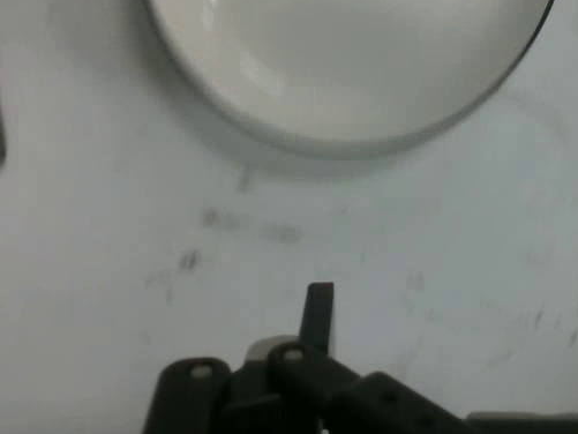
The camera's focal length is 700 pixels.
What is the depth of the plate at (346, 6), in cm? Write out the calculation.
Real span ≈ 16.3 cm
Edges: (159, 30), (538, 30)
Apparent span = 538 - 159 = 379 px
Distance = focal length * real span / apparent span = 700 * 16.3 / 379 = 30.1 cm
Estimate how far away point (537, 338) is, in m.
0.327
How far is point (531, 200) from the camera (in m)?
0.324
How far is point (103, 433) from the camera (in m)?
0.325
